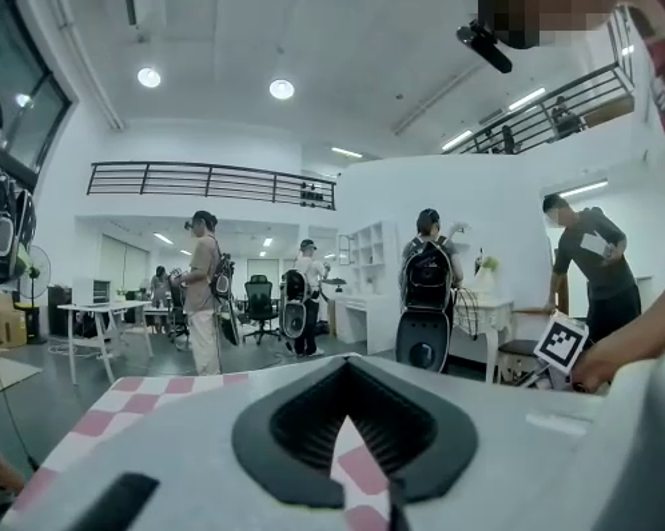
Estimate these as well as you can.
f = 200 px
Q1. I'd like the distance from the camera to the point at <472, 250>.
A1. 72.9 in

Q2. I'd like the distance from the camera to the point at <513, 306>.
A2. 56.0 in

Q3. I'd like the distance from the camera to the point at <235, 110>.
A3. 161.4 in

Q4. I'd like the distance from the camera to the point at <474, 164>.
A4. 69.0 in

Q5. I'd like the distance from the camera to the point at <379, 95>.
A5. 174.5 in

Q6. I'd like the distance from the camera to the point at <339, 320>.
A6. 129.5 in

